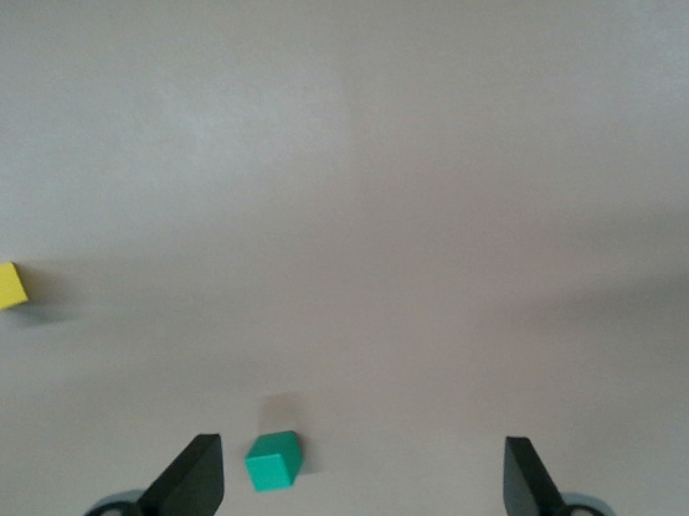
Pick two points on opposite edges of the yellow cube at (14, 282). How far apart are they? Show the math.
True size ≈ 5.0 cm
Edge pixels: (14, 264), (14, 305)
Size in the image = 305 - 264 = 41 px
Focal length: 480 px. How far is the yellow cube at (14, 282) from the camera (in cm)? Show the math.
Depth = focal length * true size / size in the image = 480 * 5.0 / 41 = 58.5 cm
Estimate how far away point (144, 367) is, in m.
0.60
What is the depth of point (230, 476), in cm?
63.6
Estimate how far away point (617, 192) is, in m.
0.50
